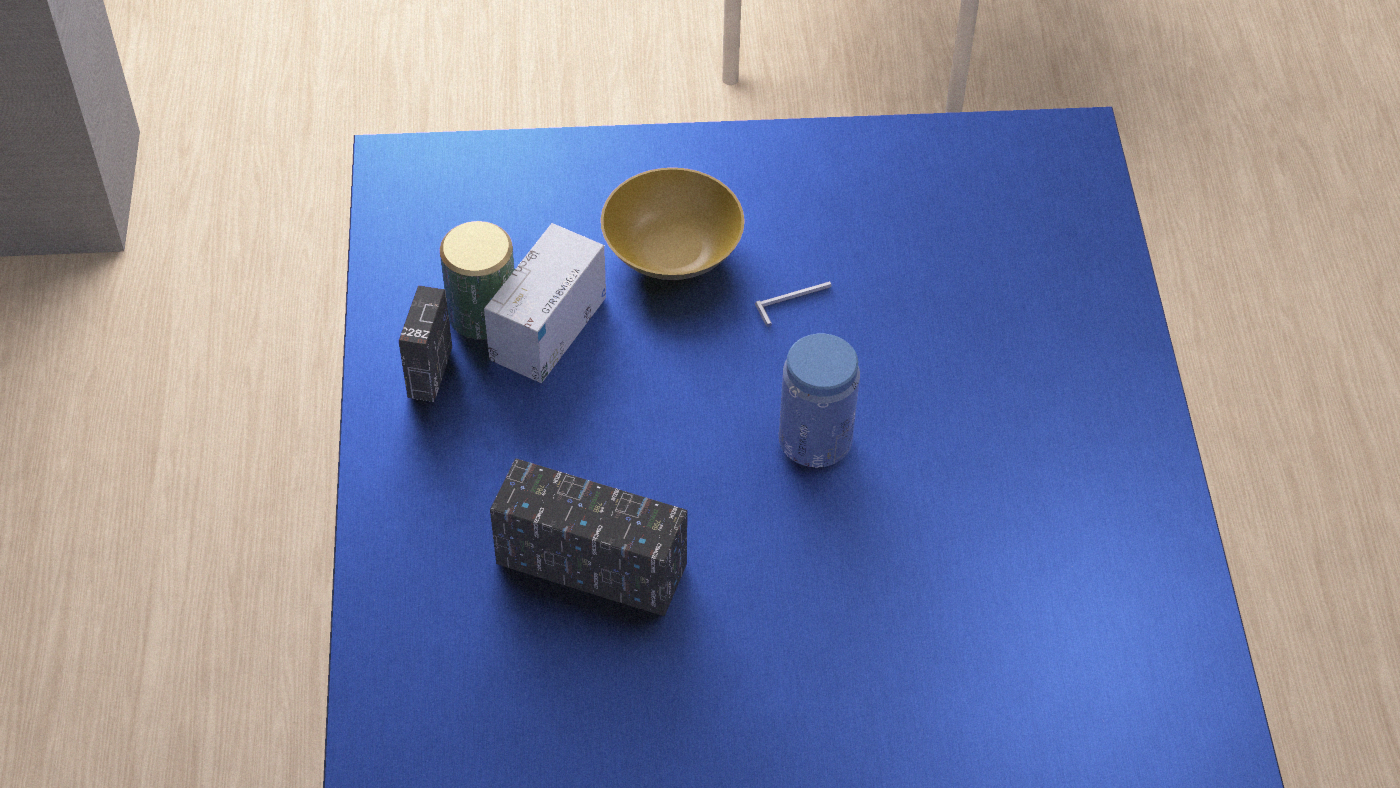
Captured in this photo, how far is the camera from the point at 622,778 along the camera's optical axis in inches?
75.94

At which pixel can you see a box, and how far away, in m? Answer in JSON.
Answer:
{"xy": [589, 536], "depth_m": 1.973}

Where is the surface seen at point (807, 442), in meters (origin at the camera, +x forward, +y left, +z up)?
(2.102, -0.106, -0.048)

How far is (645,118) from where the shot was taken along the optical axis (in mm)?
3555

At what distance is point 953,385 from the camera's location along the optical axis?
2.204m

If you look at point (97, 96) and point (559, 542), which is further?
point (97, 96)

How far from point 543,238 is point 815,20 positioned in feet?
5.296

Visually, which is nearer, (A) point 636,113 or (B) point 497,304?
(B) point 497,304

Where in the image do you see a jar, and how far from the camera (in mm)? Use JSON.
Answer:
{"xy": [819, 400], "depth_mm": 2048}

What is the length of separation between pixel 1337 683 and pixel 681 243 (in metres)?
1.214

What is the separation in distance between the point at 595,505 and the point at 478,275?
11.74 inches

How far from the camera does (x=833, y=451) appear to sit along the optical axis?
83.33 inches

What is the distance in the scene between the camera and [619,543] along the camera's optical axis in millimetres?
1968

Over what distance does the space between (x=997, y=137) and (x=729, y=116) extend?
118.9cm

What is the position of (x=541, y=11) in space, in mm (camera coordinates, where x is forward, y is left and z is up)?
(3709, 275, 663)

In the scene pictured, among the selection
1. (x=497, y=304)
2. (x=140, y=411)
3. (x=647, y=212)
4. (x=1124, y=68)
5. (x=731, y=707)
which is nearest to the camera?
(x=731, y=707)

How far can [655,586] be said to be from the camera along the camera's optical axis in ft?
6.544

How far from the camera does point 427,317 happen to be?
2129mm

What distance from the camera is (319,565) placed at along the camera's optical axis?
3.016 metres
